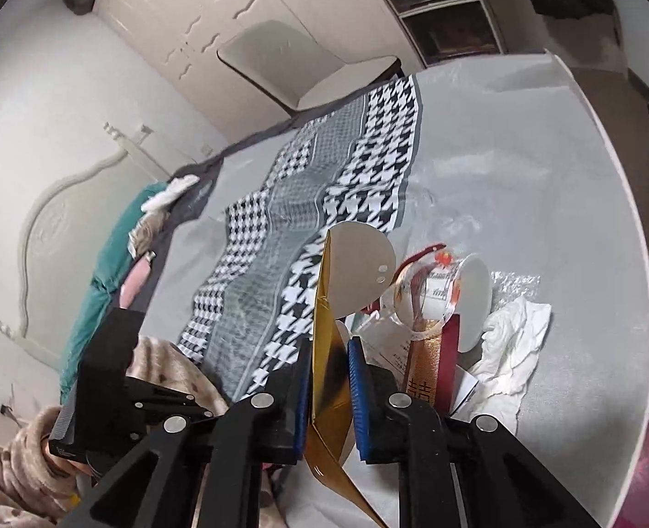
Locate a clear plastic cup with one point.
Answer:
(444, 289)

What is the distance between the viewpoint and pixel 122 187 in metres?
1.41

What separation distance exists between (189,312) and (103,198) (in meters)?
1.45

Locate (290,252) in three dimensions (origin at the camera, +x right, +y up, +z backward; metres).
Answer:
(-0.047, 0.017, -0.397)

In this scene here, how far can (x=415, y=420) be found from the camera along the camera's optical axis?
0.07 m

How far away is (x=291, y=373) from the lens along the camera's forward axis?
0.09m

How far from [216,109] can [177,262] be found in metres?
1.63

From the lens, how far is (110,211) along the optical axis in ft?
4.44

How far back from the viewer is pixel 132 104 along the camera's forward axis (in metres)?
1.40

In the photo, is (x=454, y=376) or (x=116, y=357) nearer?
(x=116, y=357)

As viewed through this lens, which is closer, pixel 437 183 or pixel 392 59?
pixel 437 183

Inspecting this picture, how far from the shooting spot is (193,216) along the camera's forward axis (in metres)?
0.83

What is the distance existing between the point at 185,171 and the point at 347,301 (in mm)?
1570

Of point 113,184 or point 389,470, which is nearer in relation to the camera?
point 389,470

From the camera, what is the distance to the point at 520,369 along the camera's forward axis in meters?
0.14

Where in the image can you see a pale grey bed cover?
(541, 179)

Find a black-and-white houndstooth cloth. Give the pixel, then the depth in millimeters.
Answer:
(334, 192), 404 millimeters

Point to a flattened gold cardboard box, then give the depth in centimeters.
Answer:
(327, 340), 10.9 centimeters

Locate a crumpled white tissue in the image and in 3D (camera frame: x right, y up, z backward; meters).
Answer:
[513, 344], at (0.125, -0.051, -0.151)

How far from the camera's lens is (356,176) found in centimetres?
41.8

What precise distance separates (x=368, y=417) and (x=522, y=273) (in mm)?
190

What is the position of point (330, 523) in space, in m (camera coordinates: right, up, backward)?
(0.004, -0.207, -0.156)
